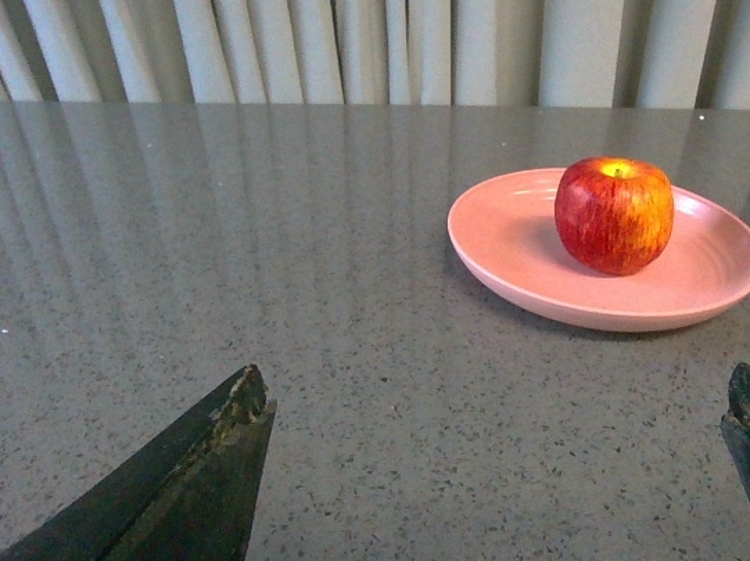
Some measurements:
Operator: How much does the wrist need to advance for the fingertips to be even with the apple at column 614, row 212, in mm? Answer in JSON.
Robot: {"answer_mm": 203}
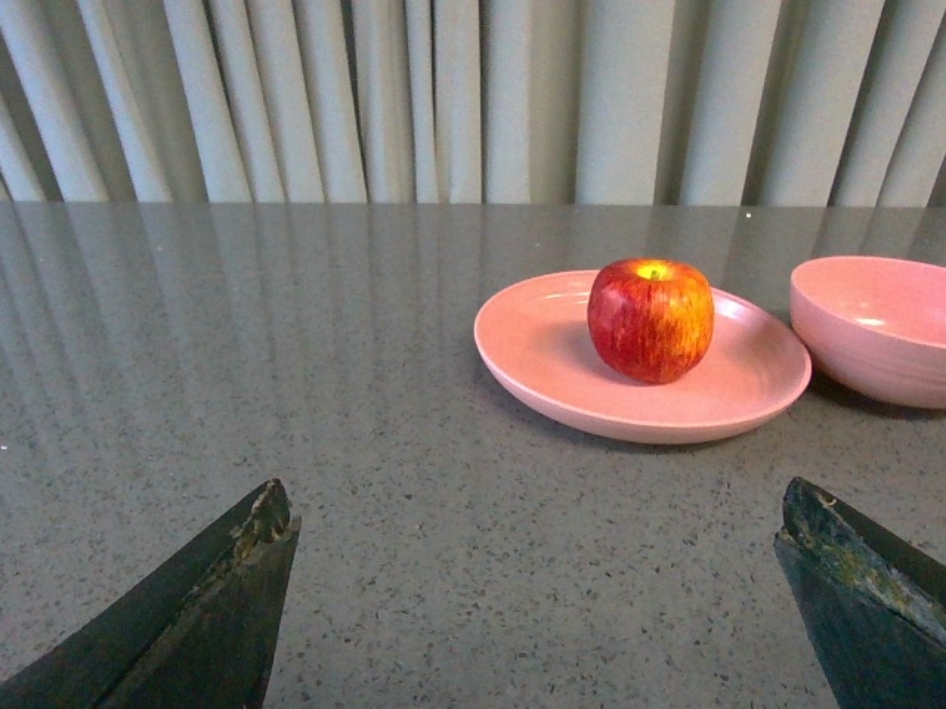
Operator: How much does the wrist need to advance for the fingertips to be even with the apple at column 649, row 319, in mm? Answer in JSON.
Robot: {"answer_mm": 203}
